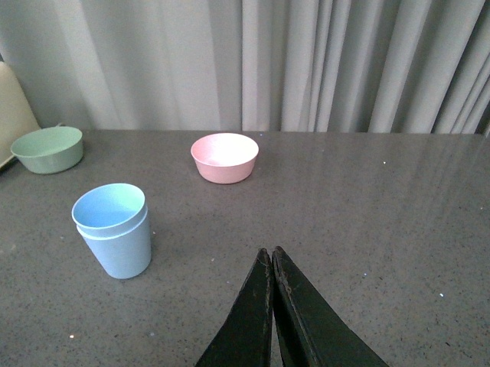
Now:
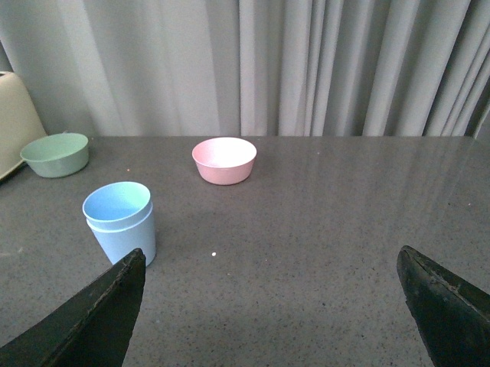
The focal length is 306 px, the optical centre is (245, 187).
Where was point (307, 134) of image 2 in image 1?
[311, 130]
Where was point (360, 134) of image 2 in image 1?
[366, 130]
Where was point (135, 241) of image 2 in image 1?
[128, 249]
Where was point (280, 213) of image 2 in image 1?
[283, 216]
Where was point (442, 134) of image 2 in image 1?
[452, 132]
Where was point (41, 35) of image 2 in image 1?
[32, 22]
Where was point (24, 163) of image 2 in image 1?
[15, 158]
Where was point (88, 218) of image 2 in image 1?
[78, 224]
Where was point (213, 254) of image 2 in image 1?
[212, 259]
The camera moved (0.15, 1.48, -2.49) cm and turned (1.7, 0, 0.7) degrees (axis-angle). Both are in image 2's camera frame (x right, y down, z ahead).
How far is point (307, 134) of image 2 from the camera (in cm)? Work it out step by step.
Same point in image 1: (311, 130)
Lens distortion: small
With the camera's turn undone = (311, 130) rotated by (-1.7, 0, -0.7) degrees = (310, 139)
Shift in y = 139 - 134 = 5 px, too small to triangulate
Depth by eye ≈ 73.9 cm
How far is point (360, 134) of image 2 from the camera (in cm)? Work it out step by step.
Same point in image 1: (366, 130)
Lens distortion: small
With the camera's turn undone = (366, 130) rotated by (-1.7, 0, -0.7) degrees = (365, 138)
Shift in x = 365 - 360 = 5 px, too small to triangulate
Depth by eye ≈ 77.1 cm
